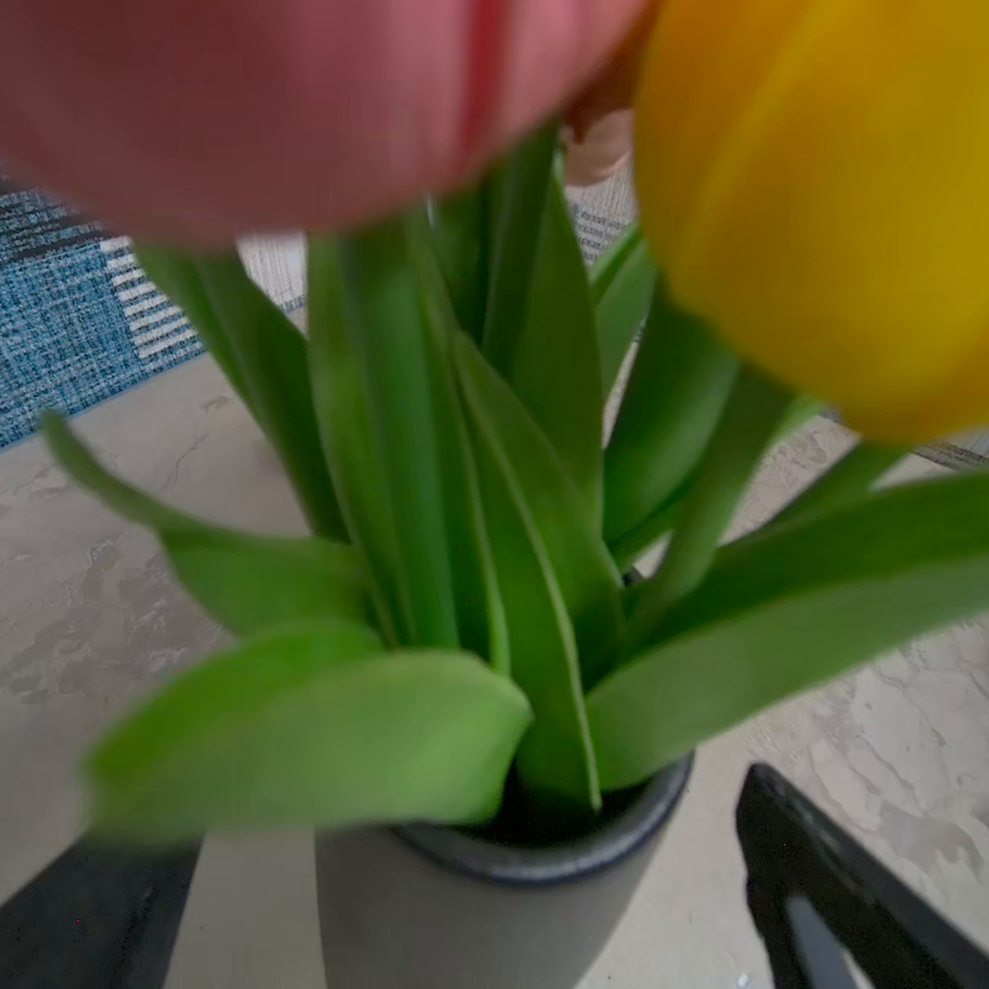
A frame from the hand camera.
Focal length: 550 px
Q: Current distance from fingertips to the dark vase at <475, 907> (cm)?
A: 1.5 cm
